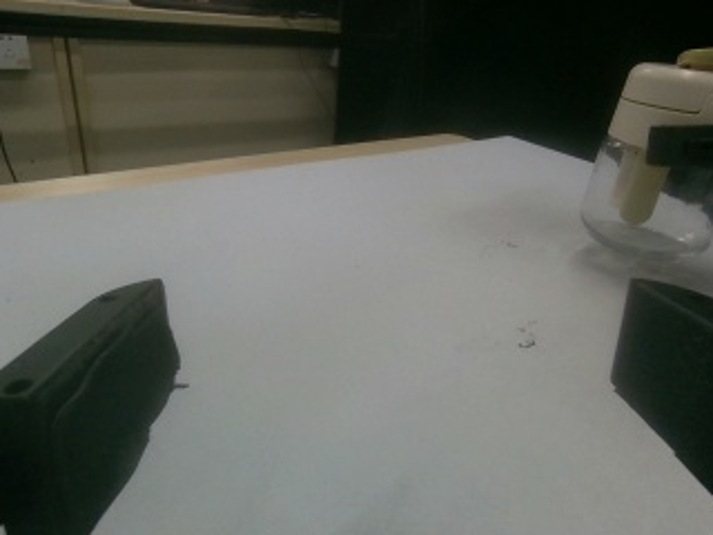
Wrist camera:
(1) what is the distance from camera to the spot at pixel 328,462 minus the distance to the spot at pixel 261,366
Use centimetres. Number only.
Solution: -4.1
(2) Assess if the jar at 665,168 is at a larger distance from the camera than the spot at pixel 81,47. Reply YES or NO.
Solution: NO
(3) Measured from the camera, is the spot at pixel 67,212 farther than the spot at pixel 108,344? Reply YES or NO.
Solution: YES
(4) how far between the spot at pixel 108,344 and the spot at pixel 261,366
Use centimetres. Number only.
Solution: 15.8
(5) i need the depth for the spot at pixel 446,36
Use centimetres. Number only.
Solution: 117.3
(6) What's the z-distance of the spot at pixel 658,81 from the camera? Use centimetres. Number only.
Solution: 29.2
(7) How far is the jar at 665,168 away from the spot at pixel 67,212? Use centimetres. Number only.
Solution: 39.7
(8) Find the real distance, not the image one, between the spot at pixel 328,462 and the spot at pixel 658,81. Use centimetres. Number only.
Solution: 28.7
